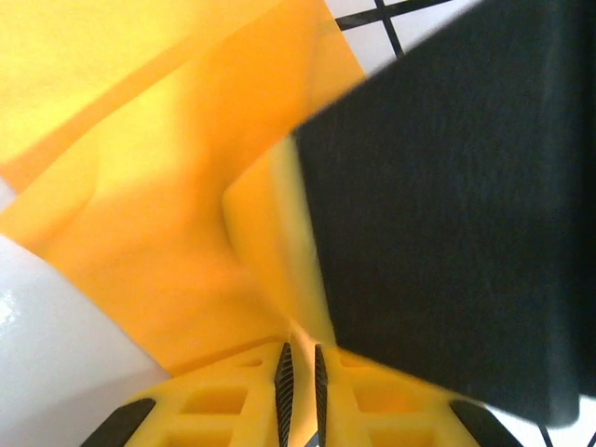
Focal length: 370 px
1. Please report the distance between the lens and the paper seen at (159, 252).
~8.2 centimeters.
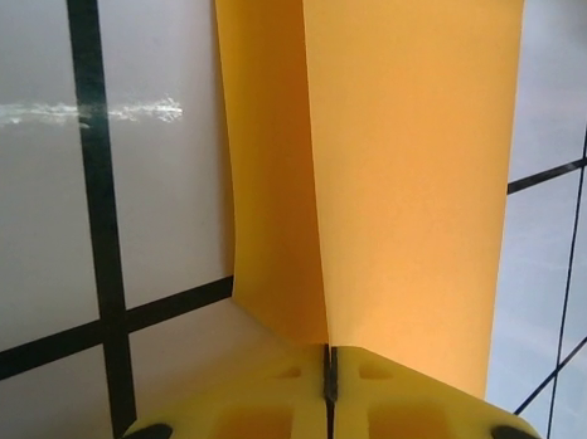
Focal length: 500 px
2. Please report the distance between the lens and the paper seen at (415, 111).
~11.2 centimeters.
